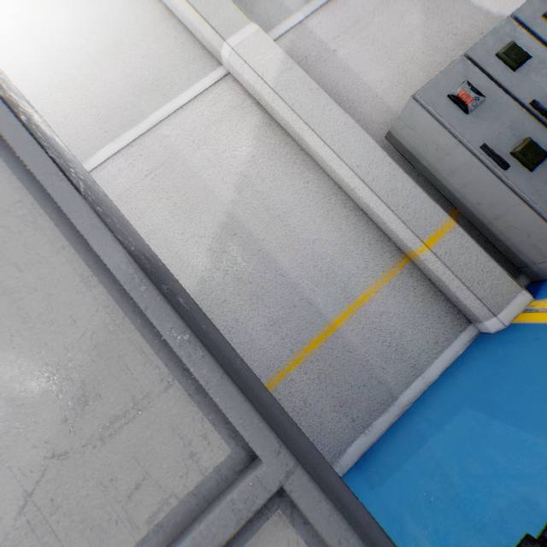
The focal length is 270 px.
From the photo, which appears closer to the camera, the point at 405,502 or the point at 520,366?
the point at 405,502

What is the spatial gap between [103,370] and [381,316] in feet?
8.56

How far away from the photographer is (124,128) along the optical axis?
3.07 metres

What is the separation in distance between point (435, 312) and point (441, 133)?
1.72 m

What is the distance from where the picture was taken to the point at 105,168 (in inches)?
117

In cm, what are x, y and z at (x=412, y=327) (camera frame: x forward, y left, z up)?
(277, -141, -55)

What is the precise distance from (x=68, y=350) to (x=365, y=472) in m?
2.60

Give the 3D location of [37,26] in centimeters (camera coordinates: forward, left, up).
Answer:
(327, 283, 295)

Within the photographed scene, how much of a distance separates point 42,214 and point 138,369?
1.62ft

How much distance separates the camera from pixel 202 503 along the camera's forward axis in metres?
0.63

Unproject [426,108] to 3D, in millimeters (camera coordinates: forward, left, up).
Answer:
(2514, -1402, 1512)

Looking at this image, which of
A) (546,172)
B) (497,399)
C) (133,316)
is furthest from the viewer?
(546,172)

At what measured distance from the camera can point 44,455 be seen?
636 millimetres

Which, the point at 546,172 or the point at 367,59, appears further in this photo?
the point at 367,59

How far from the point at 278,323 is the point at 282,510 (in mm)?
2115

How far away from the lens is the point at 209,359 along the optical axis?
0.63 m

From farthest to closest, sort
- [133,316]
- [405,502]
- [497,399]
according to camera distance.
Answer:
1. [497,399]
2. [405,502]
3. [133,316]

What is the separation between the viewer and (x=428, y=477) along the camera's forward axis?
1.87 meters

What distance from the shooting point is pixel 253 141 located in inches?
121

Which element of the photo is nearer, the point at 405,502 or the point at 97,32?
the point at 405,502

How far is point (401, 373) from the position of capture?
269 centimetres

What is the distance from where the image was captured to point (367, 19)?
3414mm

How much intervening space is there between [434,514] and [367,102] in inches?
149
